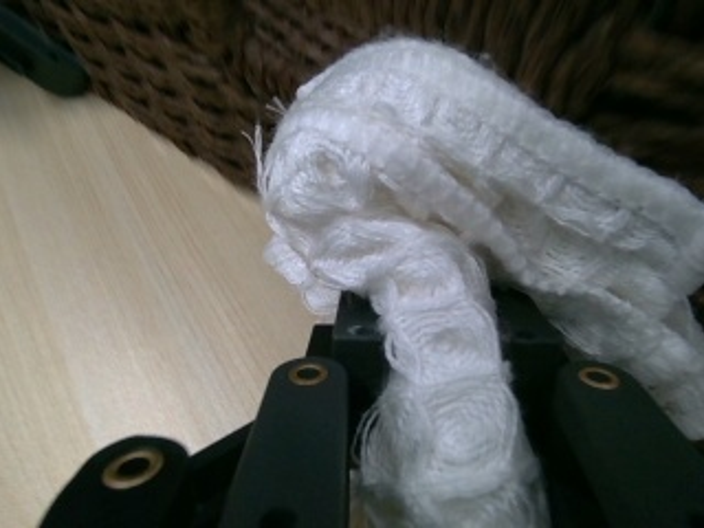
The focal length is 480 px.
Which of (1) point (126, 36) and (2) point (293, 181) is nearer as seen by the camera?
(2) point (293, 181)

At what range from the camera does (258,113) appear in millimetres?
131

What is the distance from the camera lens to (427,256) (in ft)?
0.26

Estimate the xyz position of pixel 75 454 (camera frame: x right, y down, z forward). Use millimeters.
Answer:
(-78, 54, 138)

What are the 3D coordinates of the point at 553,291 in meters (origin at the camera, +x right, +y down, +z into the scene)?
(0.035, 0.005, 0.080)

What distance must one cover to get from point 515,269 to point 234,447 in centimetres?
5.3

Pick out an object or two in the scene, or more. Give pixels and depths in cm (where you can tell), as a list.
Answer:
- basket wall (683,100): 5.2 cm
- cloth (482,196)

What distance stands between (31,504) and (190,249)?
8.6cm

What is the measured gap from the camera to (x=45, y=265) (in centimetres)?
17.6

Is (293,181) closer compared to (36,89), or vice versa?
(293,181)

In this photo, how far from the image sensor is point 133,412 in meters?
0.14

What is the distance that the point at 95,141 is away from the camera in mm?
210

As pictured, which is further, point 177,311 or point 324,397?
point 177,311

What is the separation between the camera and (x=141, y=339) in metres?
0.16

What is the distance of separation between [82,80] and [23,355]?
12.4cm

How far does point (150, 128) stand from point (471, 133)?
0.580 feet

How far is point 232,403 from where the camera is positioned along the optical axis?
143 mm

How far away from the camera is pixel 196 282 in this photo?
167 mm
